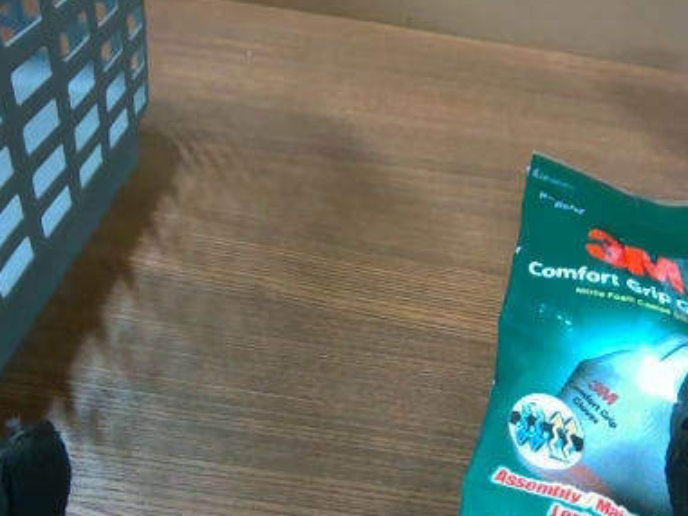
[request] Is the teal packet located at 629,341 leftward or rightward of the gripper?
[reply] right
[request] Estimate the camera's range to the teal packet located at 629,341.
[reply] around 27.7 cm
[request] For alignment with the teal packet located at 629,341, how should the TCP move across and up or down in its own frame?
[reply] right by 12.2 cm / down by 9.1 cm
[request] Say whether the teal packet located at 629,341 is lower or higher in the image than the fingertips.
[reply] higher
